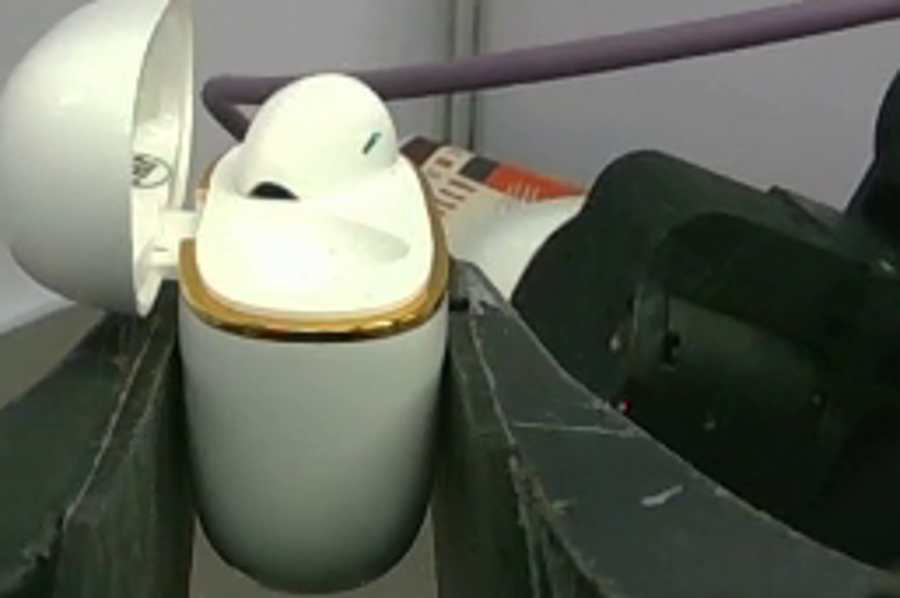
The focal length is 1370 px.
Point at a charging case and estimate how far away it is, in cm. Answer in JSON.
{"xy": [313, 302], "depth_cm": 10.6}
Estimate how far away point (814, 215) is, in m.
0.295
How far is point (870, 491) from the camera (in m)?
0.280
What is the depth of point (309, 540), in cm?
11.0
